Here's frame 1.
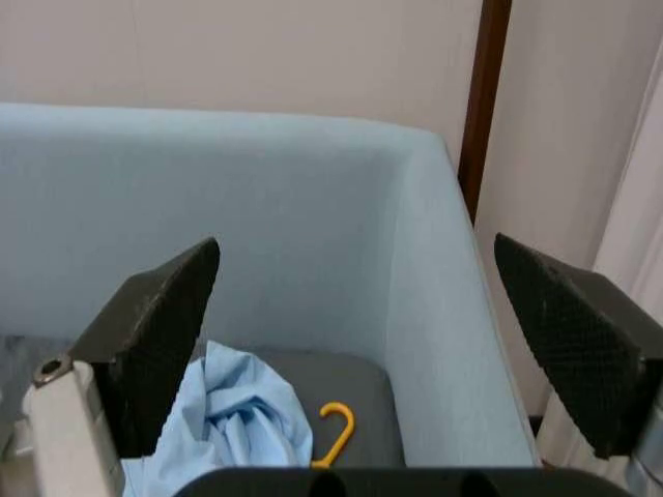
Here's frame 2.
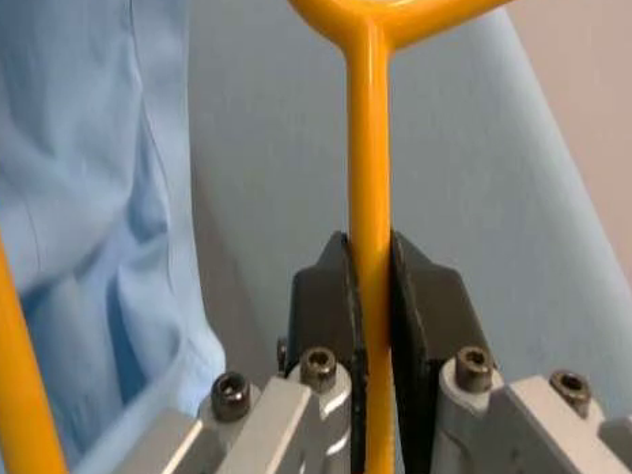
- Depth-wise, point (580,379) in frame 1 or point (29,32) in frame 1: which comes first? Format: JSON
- {"answer": "point (580,379) in frame 1"}
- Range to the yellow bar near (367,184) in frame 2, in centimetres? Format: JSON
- {"answer_cm": 12.6}
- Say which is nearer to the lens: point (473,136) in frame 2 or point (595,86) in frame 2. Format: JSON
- {"answer": "point (473,136) in frame 2"}
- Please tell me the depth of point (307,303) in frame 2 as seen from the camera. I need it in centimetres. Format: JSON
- {"answer_cm": 10.7}
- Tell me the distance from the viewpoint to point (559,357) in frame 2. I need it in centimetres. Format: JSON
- {"answer_cm": 40.9}
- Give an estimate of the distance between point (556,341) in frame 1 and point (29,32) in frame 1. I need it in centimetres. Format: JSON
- {"answer_cm": 60.8}
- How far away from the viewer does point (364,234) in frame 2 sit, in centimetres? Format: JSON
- {"answer_cm": 12.6}
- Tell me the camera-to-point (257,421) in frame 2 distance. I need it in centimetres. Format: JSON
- {"answer_cm": 7.3}
